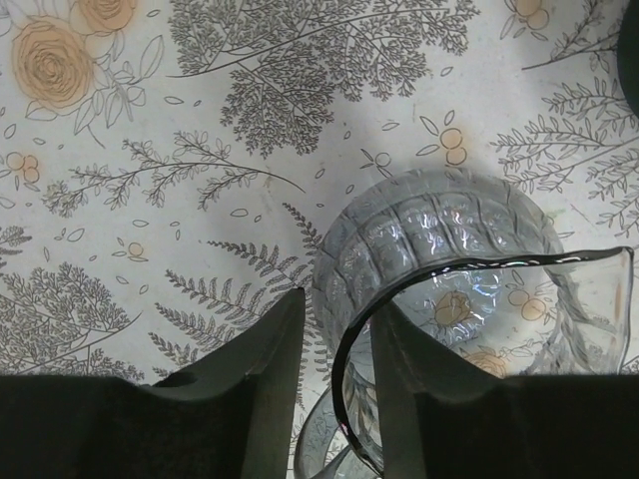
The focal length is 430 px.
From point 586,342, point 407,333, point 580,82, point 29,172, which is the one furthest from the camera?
point 29,172

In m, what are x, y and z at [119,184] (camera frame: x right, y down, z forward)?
(-0.097, -0.027, 0.215)

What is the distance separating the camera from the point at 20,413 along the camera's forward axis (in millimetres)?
33

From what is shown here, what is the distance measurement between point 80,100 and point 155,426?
0.212 metres

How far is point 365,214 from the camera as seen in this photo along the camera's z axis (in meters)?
0.196

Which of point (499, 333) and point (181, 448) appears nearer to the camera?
point (181, 448)

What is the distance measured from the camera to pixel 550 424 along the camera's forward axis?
0.100ft

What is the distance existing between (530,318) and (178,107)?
0.195m

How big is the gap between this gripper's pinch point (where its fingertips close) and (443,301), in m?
0.078

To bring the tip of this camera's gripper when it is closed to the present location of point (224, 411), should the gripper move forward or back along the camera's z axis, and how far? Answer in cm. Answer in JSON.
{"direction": "back", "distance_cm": 10.1}

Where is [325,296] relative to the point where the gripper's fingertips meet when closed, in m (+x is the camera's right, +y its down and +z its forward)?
(-0.003, 0.008, 0.060)

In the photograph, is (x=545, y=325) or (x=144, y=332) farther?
(x=144, y=332)

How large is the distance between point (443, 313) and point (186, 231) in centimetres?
13.3

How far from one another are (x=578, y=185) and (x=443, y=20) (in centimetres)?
9.3

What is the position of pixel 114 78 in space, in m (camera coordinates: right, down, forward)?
(-0.094, -0.074, 0.203)

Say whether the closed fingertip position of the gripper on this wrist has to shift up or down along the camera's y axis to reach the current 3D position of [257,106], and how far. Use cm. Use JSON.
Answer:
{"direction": "up", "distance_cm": 8.1}

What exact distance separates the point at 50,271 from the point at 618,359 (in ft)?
0.955

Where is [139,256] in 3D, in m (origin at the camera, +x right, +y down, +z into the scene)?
(-0.091, 0.009, 0.223)

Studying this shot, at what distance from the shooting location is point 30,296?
23.7 centimetres

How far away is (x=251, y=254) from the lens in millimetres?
214

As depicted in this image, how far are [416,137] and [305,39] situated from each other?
0.065 metres

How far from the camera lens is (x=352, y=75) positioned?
0.187 metres

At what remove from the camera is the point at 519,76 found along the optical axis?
17.8 cm

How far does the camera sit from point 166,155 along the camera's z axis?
208 millimetres

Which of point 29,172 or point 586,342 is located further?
point 29,172

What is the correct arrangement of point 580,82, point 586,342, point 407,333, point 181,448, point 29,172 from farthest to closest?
point 29,172, point 586,342, point 580,82, point 407,333, point 181,448

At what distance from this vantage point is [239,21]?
0.621ft
